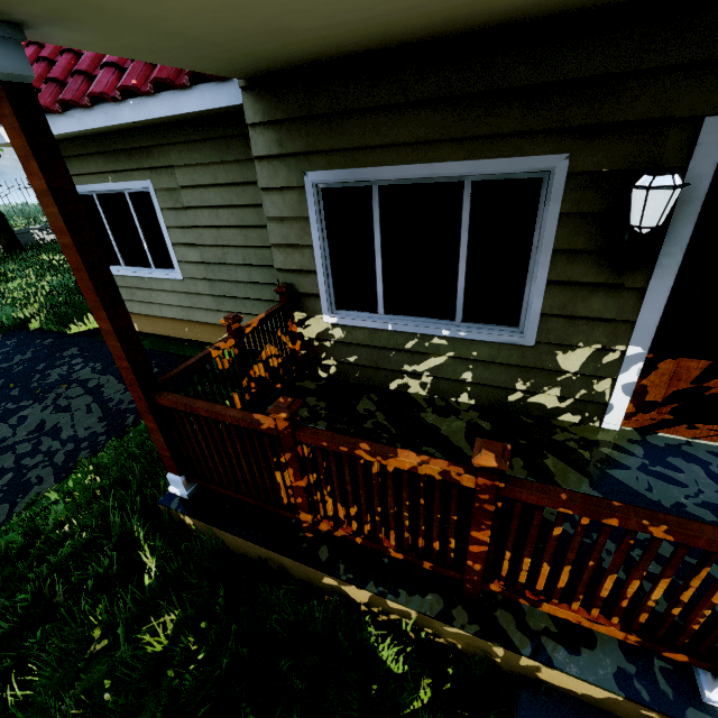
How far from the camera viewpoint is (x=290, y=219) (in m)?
3.36

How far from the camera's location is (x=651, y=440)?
9.62ft

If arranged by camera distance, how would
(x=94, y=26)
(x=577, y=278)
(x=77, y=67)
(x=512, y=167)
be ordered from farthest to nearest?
1. (x=77, y=67)
2. (x=577, y=278)
3. (x=512, y=167)
4. (x=94, y=26)

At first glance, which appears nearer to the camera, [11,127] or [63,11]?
[63,11]

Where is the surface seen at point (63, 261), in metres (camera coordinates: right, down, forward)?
(-9.49, -3.11, 11.52)

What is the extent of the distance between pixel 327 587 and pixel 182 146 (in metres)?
5.06

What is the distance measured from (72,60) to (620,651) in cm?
766

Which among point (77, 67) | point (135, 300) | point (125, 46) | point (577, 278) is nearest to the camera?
point (125, 46)

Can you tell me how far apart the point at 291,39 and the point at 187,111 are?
90.4 inches

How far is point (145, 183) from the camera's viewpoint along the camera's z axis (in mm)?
4980

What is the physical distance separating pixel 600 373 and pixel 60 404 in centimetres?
620

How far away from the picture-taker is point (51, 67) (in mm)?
4754

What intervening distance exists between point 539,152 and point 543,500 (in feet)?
7.19

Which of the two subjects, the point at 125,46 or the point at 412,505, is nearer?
the point at 125,46

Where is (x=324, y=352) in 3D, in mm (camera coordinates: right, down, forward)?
(-379, -68, 3977)

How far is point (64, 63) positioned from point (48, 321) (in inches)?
190

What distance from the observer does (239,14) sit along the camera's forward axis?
1.61m

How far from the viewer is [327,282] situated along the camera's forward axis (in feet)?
11.6

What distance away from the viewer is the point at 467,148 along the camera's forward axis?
2529mm

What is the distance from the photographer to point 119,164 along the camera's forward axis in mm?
5008

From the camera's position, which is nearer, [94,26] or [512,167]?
[94,26]

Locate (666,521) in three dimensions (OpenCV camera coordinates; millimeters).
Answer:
(1149, 605, 1340)

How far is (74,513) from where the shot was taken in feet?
9.98
